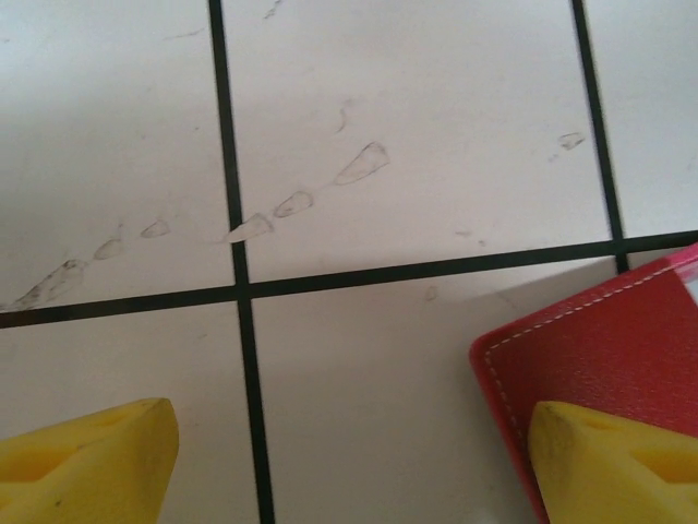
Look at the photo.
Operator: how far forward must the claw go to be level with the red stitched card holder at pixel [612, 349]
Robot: 1.3cm
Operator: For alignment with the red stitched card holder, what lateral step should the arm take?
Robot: right 6.1cm
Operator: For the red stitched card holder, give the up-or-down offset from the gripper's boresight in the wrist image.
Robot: up 0.9cm
